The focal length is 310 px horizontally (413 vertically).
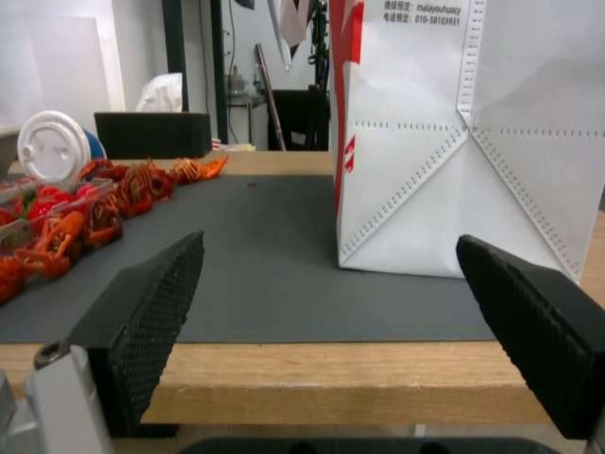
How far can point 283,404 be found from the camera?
17.1 cm

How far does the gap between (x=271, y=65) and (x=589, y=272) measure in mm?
2671

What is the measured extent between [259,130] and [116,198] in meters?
1.992

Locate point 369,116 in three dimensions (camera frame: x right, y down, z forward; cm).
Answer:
(5.2, -6.5, 23.7)

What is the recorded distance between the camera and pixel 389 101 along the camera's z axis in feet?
0.768

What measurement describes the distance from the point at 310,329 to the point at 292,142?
2671 mm

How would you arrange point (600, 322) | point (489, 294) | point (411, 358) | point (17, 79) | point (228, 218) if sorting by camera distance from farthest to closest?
1. point (17, 79)
2. point (228, 218)
3. point (411, 358)
4. point (489, 294)
5. point (600, 322)

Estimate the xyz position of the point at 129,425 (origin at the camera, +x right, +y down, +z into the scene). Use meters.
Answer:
(-0.041, 0.035, 0.071)

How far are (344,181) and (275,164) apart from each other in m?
0.427

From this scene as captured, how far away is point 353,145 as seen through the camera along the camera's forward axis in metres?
0.243

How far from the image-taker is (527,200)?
24.0 cm

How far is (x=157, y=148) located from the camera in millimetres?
697

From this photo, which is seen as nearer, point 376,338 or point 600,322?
point 600,322

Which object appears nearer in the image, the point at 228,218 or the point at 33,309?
the point at 33,309

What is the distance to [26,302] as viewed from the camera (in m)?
0.232

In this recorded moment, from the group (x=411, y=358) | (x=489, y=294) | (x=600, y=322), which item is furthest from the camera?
(x=411, y=358)

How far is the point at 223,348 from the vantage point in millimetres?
193

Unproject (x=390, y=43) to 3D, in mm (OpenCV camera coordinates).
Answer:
(65, -102, 224)

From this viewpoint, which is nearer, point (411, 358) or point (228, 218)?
point (411, 358)

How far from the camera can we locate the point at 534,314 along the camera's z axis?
81mm

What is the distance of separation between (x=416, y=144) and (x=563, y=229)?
12.7 centimetres

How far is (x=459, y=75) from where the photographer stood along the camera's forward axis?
8.96 inches

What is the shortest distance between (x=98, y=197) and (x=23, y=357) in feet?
0.630
